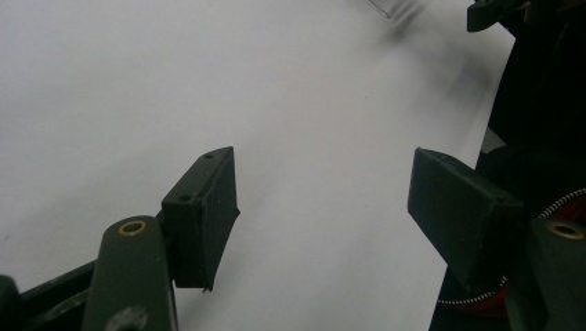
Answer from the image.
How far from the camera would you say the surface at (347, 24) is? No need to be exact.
0.28 m.

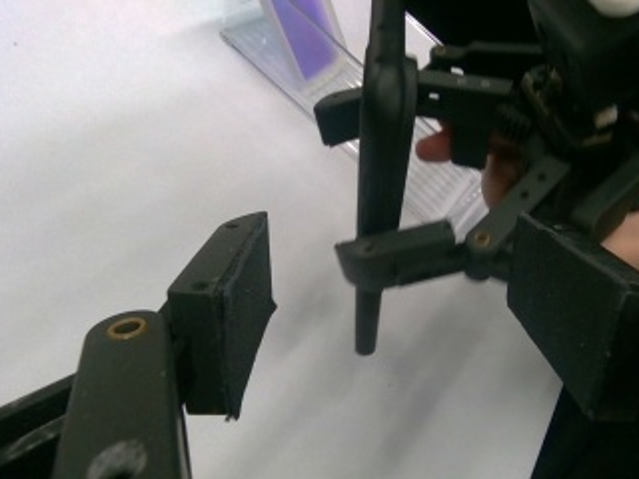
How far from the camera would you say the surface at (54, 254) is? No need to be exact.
0.25 m.

